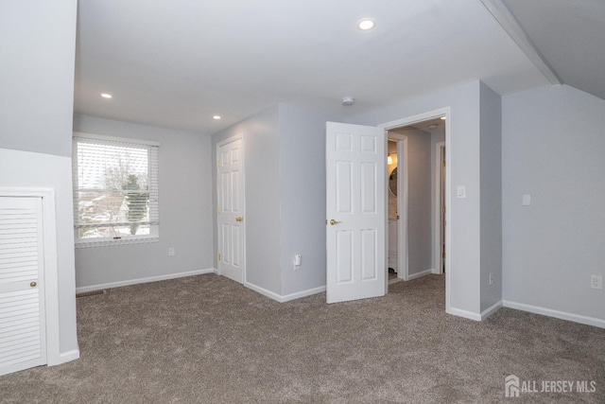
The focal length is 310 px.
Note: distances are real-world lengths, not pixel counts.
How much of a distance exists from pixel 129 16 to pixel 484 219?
325cm

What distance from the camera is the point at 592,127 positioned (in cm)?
282

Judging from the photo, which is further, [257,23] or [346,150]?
[346,150]

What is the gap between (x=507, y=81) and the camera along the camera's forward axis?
290 cm

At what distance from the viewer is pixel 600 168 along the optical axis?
2.78 meters

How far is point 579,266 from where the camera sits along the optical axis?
9.52ft

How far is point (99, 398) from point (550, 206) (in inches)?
155

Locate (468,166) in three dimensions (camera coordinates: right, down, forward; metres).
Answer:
(1.59, -0.34, 3.01)

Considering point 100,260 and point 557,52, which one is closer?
point 557,52

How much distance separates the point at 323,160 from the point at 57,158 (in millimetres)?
2677

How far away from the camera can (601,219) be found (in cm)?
279

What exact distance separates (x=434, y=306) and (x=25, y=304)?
354cm

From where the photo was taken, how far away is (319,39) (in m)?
2.14

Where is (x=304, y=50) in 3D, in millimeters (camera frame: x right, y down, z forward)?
(17, -1113, 2311)

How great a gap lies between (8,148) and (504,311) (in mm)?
4365

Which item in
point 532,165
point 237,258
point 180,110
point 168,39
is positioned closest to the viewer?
point 168,39

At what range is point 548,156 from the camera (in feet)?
9.97

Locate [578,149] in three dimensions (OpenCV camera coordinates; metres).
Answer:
(2.54, -0.48, 2.89)

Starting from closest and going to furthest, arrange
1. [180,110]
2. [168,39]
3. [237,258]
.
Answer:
1. [168,39]
2. [180,110]
3. [237,258]

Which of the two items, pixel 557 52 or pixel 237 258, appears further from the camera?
pixel 237 258

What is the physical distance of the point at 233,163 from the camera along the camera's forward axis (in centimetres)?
449

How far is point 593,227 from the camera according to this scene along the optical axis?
283 cm

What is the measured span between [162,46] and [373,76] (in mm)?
1722
